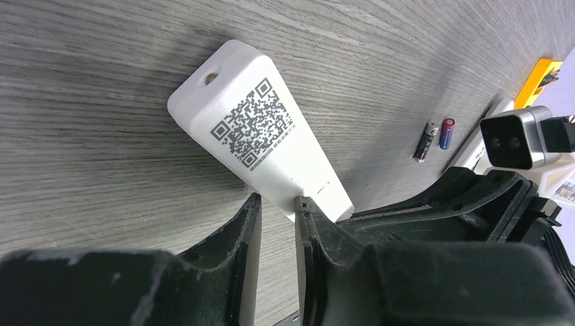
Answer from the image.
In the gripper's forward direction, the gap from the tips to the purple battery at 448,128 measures 13.7 cm.
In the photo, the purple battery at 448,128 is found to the right of the gripper.
